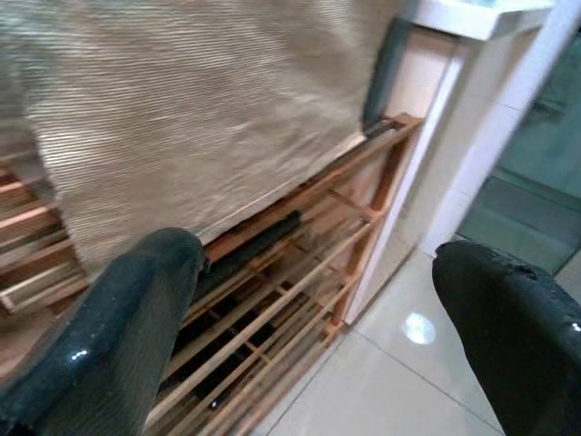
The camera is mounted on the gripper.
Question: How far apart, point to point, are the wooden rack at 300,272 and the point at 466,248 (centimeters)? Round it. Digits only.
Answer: 52

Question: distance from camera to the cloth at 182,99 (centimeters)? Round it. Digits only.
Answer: 20

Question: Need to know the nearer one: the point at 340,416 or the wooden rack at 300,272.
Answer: wooden rack at 300,272

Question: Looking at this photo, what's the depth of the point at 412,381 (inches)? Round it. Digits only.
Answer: 35

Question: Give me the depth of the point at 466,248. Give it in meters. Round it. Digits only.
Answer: 0.09

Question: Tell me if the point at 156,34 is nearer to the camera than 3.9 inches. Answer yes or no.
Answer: No

